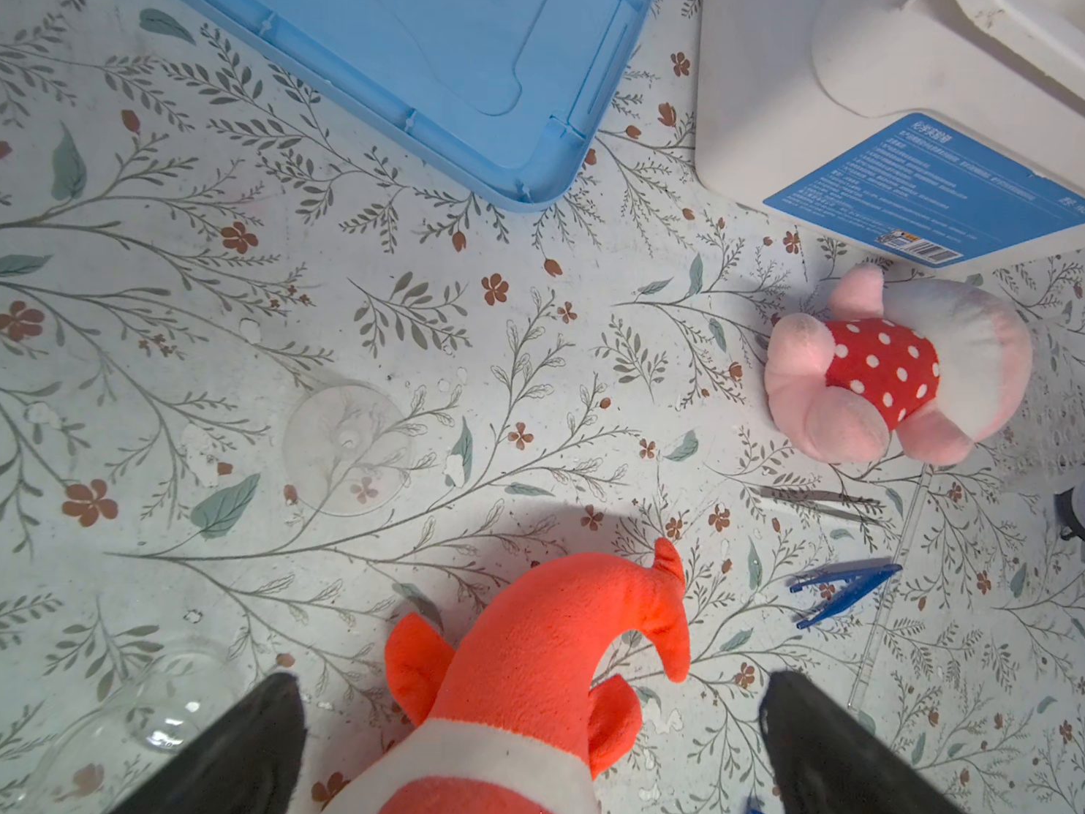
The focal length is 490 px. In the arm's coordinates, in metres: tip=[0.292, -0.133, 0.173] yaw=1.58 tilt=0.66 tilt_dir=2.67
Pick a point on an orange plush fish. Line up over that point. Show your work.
Orange plush fish: pixel (481, 791)
Spot straight below the gripper: (420, 562)
Error right in the picture ~ 0.013 m
Error up in the picture ~ -0.066 m
Picture right, in the arm's axes = (cos(yaw), sin(yaw)) = (cos(1.58), sin(1.58)) = (-0.009, 1.000)
Picture up, in the arm's axes = (-sin(yaw), cos(yaw)) = (-1.000, -0.009)
Move = error right * picture right + error up * picture up = 0.013 * (-0.009, 1.000) + (-0.066) * (-1.000, -0.009) = (0.066, 0.014) m
New position = tip + move = (0.292, -0.133) + (0.066, 0.014) = (0.358, -0.119) m
Distance to move = sqrt(0.066**2 + 0.014**2) = 0.067 m
Lined up already (within 0.02 m)? 0.067 >= 0.02, so no
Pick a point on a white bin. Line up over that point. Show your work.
White bin: pixel (978, 126)
Spot straight below the gripper: (420, 562)
Error right in the picture ~ 0.252 m
Error up in the picture ~ 0.202 m
Picture right, in the arm's axes = (cos(yaw), sin(yaw)) = (cos(1.58), sin(1.58)) = (-0.009, 1.000)
Picture up, in the arm's axes = (-sin(yaw), cos(yaw)) = (-1.000, -0.009)
Move = error right * picture right + error up * picture up = 0.252 * (-0.009, 1.000) + 0.202 * (-1.000, -0.009) = (-0.204, 0.250) m
New position = tip + move = (0.292, -0.133) + (-0.204, 0.250) = (0.088, 0.117) m
Distance to move = sqrt((-0.204)**2 + 0.250**2) = 0.323 m
Lined up already (within 0.02 m)? 0.323 >= 0.02, so no
